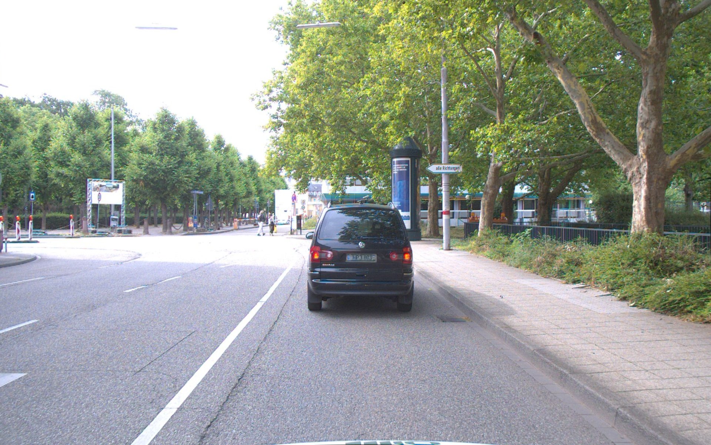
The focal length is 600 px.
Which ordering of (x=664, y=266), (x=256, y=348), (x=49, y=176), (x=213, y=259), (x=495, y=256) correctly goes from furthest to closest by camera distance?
(x=49, y=176)
(x=213, y=259)
(x=495, y=256)
(x=664, y=266)
(x=256, y=348)

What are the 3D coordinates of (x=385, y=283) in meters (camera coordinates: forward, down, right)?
(8.91, 0.92, 0.36)

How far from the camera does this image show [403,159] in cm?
3007

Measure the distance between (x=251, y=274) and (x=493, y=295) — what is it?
7202 mm

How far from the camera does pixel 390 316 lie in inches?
369

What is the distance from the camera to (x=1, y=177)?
1936 centimetres

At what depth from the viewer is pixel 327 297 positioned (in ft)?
29.4

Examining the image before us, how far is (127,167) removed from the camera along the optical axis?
55.9m

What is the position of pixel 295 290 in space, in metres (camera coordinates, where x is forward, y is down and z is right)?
(12.50, 1.42, -1.38)

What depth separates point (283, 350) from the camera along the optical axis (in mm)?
7092

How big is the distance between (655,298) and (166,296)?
8344 mm

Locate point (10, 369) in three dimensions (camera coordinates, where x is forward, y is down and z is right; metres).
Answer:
(5.87, 1.41, -3.45)

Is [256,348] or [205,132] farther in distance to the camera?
[205,132]

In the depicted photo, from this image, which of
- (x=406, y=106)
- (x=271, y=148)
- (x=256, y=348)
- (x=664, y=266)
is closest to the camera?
(x=256, y=348)

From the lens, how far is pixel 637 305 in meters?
9.13

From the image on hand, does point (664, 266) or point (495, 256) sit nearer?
point (664, 266)

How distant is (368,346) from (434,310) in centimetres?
303

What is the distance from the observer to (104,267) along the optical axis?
59.3 ft

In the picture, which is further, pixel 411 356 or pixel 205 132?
pixel 205 132

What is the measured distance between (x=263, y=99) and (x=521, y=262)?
2001 cm

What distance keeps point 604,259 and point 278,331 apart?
6111 millimetres

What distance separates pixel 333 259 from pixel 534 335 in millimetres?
3136

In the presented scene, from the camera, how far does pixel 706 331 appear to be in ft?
23.6
